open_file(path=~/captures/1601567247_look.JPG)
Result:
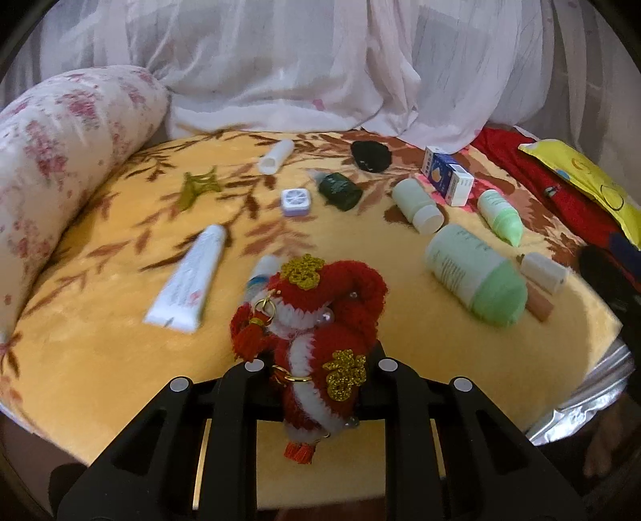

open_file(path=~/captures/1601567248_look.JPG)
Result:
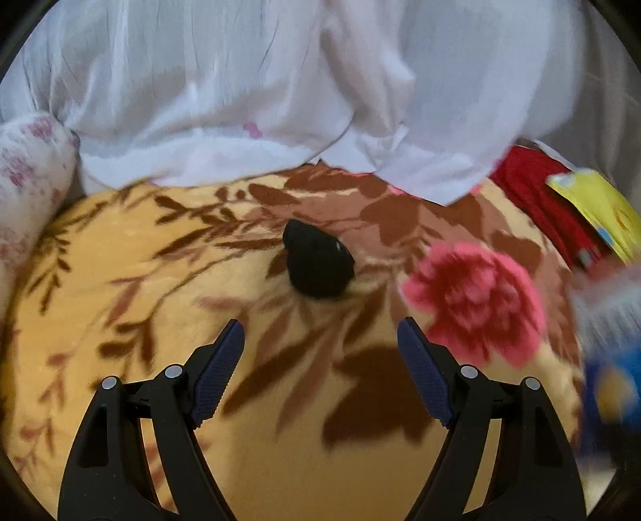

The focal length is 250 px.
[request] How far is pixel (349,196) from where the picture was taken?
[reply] 32.7 cm
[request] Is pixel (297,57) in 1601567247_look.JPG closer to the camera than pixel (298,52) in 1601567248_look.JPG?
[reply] No
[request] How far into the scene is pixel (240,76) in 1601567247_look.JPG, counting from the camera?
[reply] 43.4 cm
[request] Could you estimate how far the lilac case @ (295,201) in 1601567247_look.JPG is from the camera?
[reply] 26.8 cm
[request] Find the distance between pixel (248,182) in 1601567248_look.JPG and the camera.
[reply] 33.1 cm
